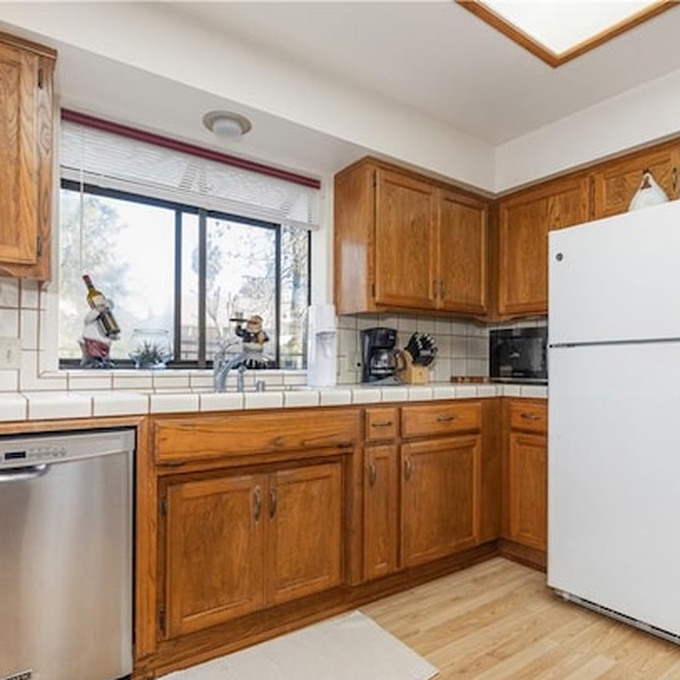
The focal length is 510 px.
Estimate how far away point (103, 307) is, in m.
2.12
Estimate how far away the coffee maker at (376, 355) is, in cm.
284.0
